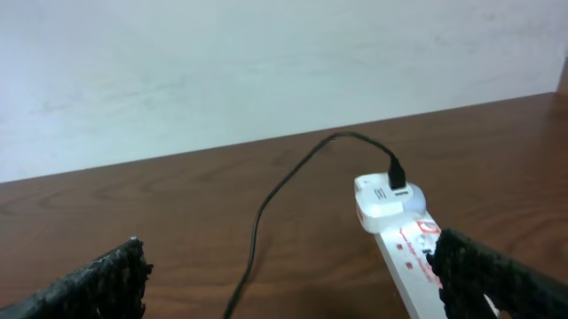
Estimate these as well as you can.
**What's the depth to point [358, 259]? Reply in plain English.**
31.0cm from the camera.

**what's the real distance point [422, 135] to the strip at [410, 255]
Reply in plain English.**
That's roughly 29.2cm.

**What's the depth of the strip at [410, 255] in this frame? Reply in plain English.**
Roughly 27.4cm from the viewpoint.

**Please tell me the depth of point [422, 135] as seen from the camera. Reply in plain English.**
50.2cm, roughly.

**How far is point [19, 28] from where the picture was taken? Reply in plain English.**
That's 47.5cm.

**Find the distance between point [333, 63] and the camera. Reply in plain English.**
52.6cm from the camera.

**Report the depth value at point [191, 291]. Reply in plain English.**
Somewhere near 31.1cm.

